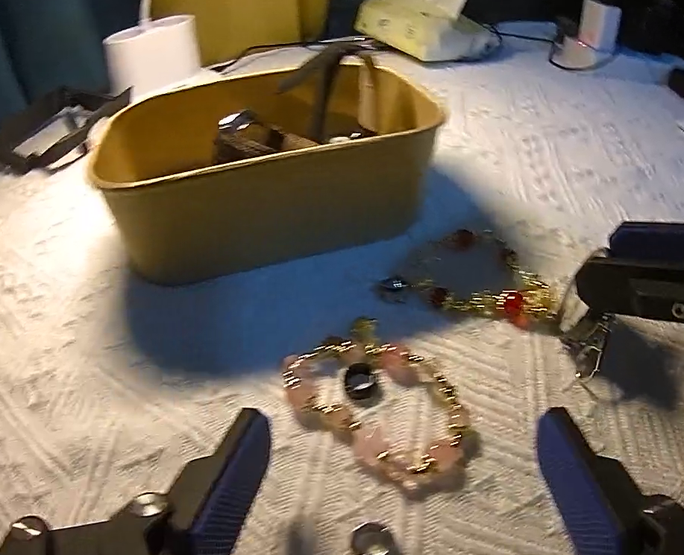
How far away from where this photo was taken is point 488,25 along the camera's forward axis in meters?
0.58

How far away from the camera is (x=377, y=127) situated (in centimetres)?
25.8

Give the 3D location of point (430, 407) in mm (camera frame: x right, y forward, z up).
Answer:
(29, 147, -44)

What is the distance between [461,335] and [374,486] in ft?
0.23

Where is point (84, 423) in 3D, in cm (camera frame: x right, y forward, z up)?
(-9.7, 14.5, -5.2)

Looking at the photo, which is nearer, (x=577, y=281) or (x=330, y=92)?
(x=577, y=281)

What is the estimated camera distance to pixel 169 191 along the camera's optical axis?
0.16 meters

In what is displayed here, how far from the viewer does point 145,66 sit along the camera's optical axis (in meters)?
0.37

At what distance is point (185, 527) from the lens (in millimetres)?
68

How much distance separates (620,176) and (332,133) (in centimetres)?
19.0

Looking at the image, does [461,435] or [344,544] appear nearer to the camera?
[344,544]

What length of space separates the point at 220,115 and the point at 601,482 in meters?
0.26

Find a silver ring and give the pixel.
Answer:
(371, 540)

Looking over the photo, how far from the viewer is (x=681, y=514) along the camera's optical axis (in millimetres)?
56

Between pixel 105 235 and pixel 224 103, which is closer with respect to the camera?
pixel 105 235

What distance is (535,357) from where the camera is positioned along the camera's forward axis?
15.9 centimetres

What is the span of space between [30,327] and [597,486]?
0.744 feet

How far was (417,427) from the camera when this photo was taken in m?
0.14
